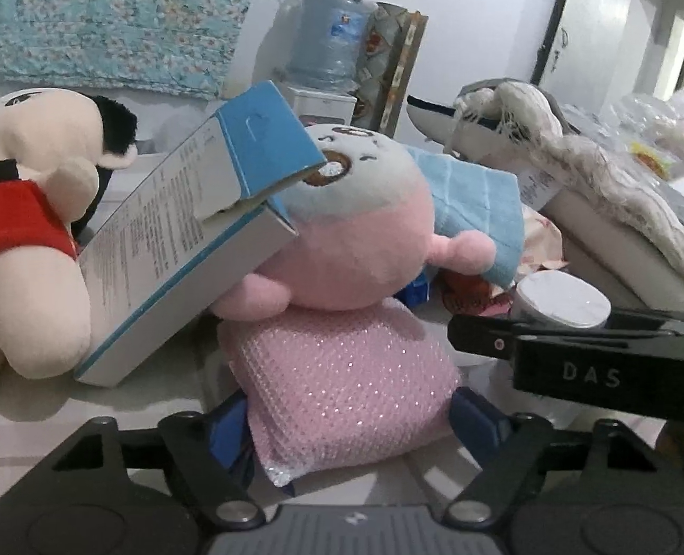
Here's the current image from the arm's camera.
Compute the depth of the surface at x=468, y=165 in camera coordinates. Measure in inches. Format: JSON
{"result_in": 11.2}
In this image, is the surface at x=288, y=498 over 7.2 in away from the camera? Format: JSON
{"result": false}
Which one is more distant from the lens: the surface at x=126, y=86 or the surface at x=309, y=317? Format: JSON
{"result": "surface at x=126, y=86"}
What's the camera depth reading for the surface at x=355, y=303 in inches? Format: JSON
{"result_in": 6.1}
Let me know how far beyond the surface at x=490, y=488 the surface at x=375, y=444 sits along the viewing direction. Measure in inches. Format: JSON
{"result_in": 2.5}
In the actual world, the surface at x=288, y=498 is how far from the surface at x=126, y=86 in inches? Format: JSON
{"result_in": 61.8}
